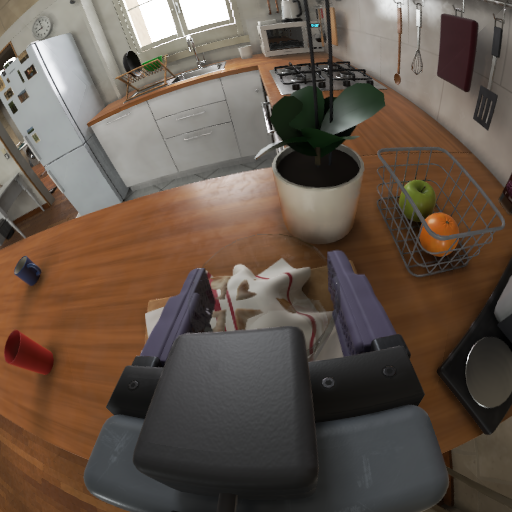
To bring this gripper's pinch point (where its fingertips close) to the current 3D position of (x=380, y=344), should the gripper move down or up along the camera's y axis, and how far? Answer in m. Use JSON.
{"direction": "down", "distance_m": 0.017}

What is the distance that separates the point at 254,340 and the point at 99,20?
9.871 feet

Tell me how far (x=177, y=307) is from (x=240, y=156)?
2234mm

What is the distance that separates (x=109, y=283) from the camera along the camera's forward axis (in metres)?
0.48

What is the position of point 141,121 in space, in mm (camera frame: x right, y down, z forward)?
(-969, -1138, 1761)

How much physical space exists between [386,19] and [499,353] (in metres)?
1.28

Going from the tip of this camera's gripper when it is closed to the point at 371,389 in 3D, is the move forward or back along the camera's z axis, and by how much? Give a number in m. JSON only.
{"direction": "back", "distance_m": 0.102}

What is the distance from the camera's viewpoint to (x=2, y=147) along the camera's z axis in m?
1.90

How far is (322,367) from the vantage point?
0.07m

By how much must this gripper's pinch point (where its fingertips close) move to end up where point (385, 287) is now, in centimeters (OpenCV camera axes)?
(20.0, 3.6, 20.7)

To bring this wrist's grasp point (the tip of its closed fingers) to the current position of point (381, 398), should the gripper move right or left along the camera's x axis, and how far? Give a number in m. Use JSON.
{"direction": "right", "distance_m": 0.025}

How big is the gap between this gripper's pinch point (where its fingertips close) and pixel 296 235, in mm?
300

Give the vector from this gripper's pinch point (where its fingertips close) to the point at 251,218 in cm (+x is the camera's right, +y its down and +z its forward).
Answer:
(-1.7, -9.1, 34.9)

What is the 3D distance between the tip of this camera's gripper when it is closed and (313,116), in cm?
29.2

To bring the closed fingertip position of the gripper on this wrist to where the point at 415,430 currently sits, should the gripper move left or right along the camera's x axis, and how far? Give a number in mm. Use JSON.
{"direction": "right", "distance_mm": 30}

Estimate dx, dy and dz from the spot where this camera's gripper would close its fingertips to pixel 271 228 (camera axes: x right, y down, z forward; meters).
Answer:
(0.022, -0.067, 0.323)

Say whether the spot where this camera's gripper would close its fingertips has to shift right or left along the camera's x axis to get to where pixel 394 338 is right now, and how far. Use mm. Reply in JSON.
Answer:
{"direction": "right", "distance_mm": 42}

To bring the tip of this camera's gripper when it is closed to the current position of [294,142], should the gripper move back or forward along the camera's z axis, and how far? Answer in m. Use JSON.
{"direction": "forward", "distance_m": 0.175}

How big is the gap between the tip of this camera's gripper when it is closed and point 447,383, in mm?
315

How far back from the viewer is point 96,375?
0.36 m
